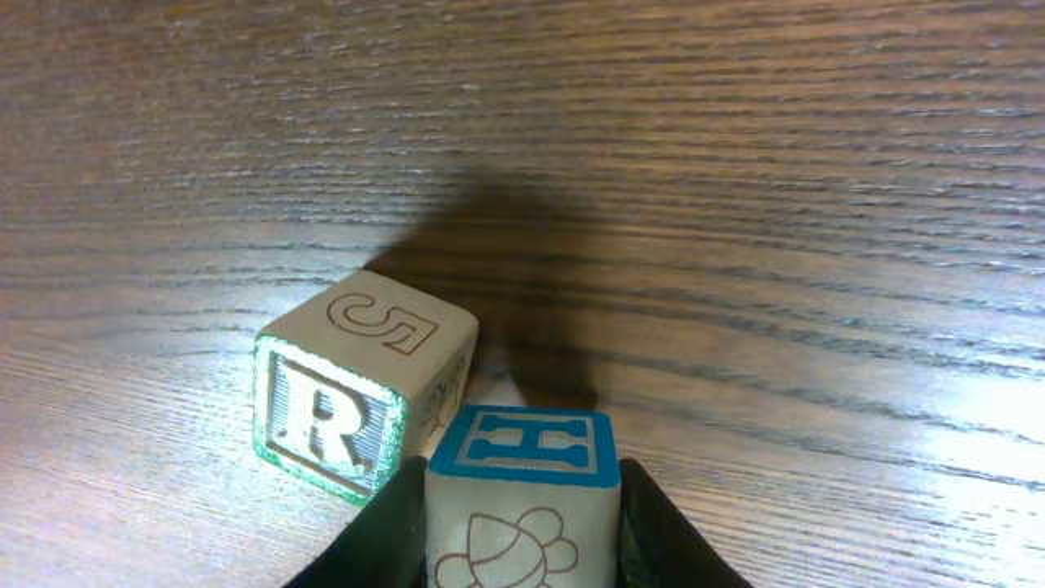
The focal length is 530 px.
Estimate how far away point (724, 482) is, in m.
0.107
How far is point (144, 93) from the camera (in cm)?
11.4
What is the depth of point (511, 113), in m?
0.092
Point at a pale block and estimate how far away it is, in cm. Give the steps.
Pixel: (524, 467)
Edges: (425, 496), (619, 496)
Apparent size = 619 - 425 = 194 px
Actual size ≈ 2.8 cm
Depth = focal length · actual size / apparent size = 530 · 2.8 / 194 = 7.6 cm
